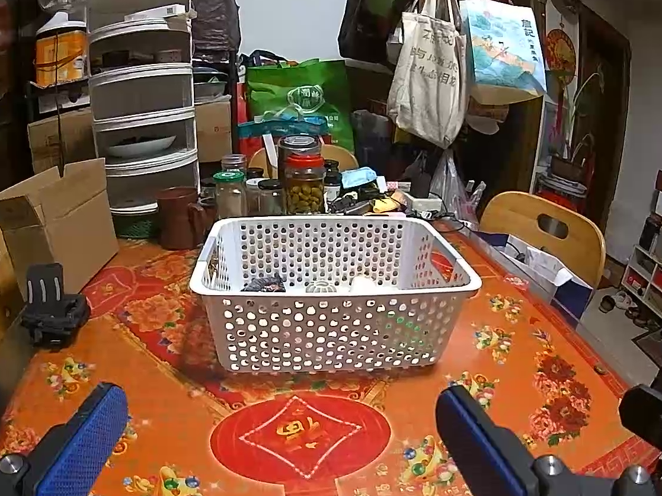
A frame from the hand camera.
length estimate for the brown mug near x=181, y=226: 4.9 inches
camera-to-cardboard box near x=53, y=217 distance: 18.6 inches
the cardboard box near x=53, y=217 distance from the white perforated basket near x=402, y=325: 19.9 inches
